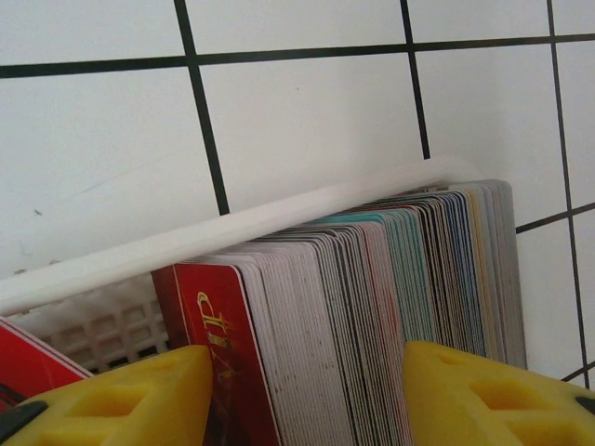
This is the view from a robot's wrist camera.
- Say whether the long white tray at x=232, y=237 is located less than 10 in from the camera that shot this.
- yes
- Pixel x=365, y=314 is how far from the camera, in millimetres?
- It's roughly 102 mm from the lens.
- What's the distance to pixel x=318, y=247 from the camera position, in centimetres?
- Somewhere near 9.6 cm.
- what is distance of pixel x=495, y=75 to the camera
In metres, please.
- Around 0.190 m.
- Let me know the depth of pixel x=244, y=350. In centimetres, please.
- About 9.5 cm from the camera.
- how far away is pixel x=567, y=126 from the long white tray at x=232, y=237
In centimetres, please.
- 20.7 cm
